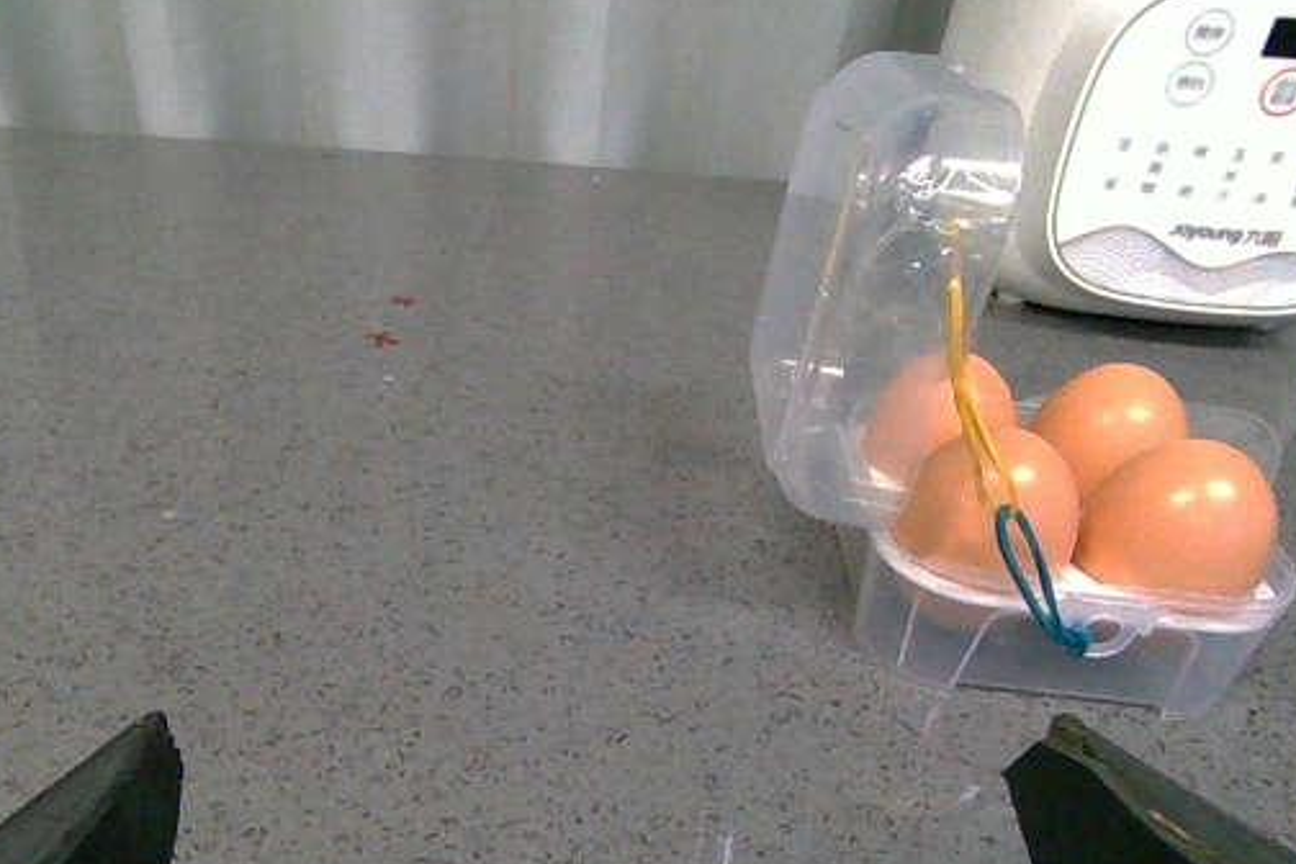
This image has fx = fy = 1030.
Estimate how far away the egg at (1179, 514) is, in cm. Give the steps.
Physical size ≈ 3.6 cm
Edge pixels: (1172, 589), (1186, 441)
Apparent size = sqrt((1186 - 1172)^2 + (589 - 441)^2) = 149 px
Distance from the camera = focal length * physical size / apparent size = 1030 * 3.6 / 149 = 24.9 cm
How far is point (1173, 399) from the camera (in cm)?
28.0
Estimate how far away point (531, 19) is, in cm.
68.5
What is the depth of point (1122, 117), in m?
0.432
